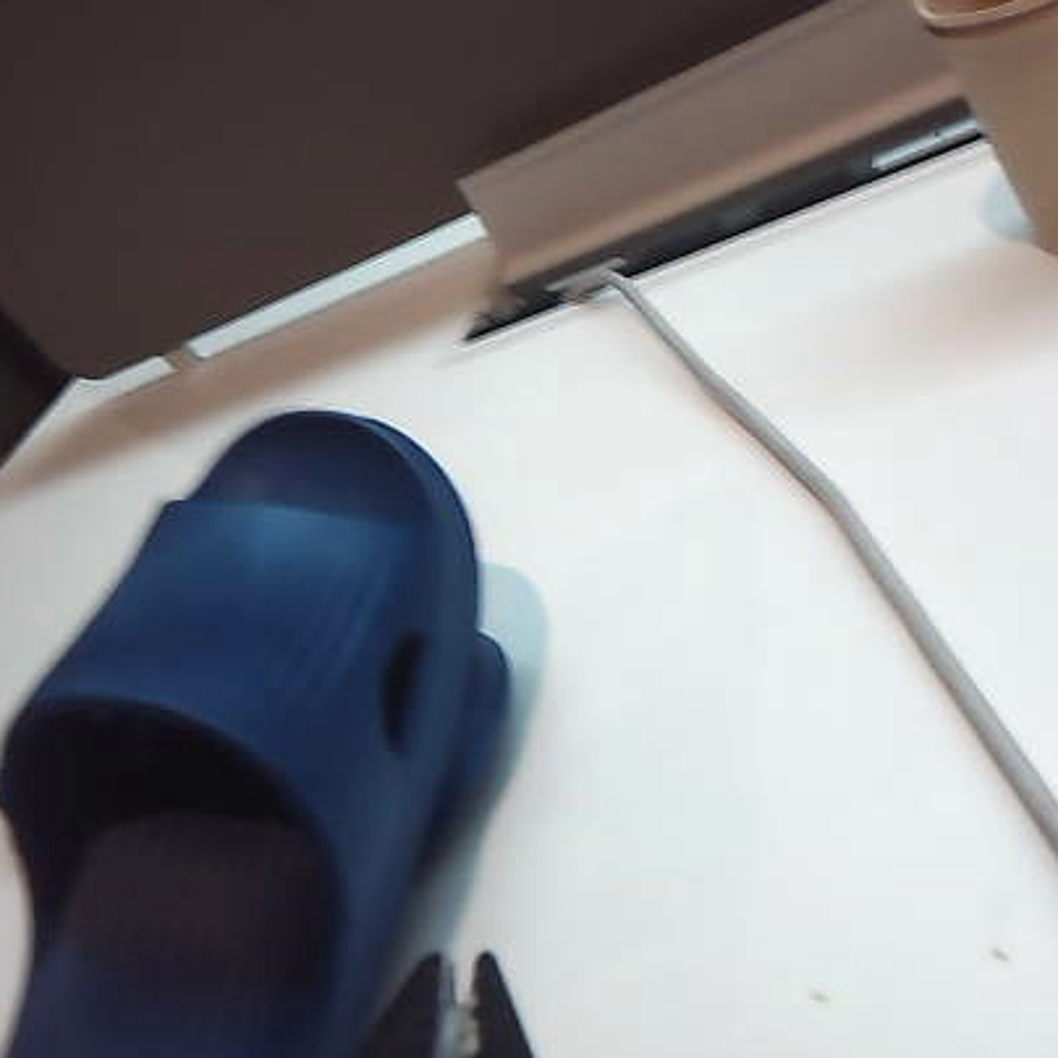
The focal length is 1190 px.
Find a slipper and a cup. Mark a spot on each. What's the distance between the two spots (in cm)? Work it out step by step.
Slipper: pixel (195, 1012), depth ≈ 31.4 cm
Cup: pixel (1043, 9), depth ≈ 36.5 cm
Gap in the image plane ≈ 37.4 cm
Depth gap = 36.5 − 31.4 = 5.1 cm
Distance = √(gap in the image plane² + depth gap²) = √(37.4² + 5.1²) = 37.7 cm
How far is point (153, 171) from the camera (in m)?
0.787
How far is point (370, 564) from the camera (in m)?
0.353
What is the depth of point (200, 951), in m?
0.323
